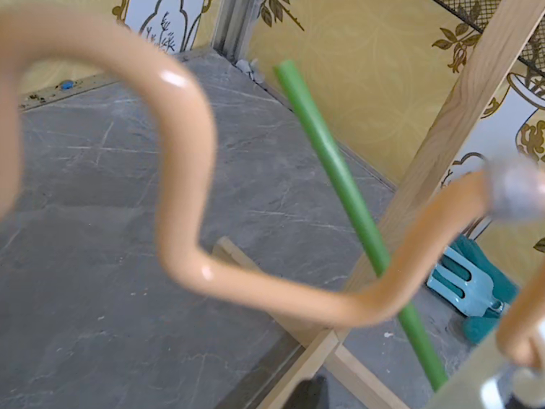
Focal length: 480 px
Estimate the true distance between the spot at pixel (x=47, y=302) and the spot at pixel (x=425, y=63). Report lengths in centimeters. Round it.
47
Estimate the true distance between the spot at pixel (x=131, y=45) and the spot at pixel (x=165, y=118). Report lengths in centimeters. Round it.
1
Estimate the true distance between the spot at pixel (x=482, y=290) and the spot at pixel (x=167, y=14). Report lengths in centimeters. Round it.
53
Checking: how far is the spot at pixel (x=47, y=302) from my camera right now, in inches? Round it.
18
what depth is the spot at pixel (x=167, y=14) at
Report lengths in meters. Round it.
0.68
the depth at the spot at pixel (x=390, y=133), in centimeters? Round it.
69
